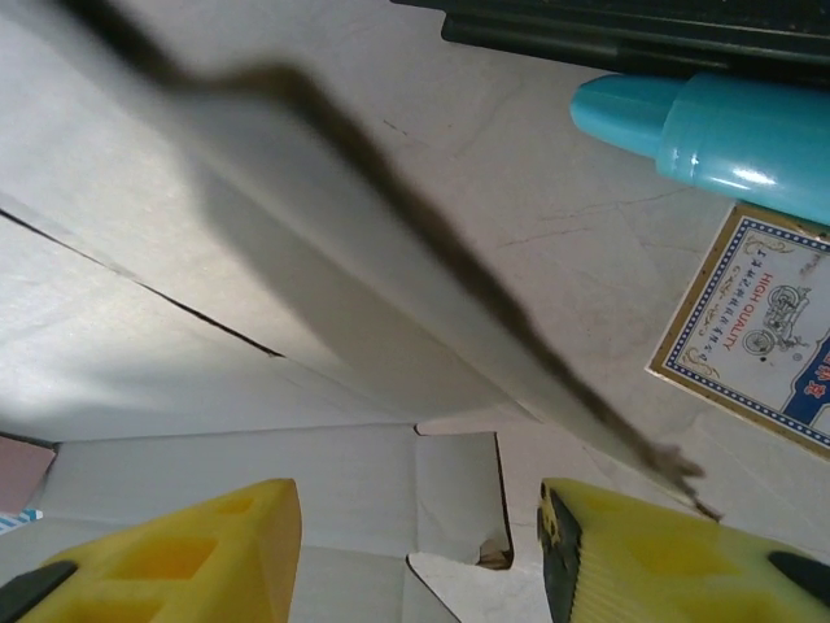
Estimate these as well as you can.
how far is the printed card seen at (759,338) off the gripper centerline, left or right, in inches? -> 4.0 inches to the right.
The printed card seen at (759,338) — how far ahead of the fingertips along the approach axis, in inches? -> 2.5 inches.
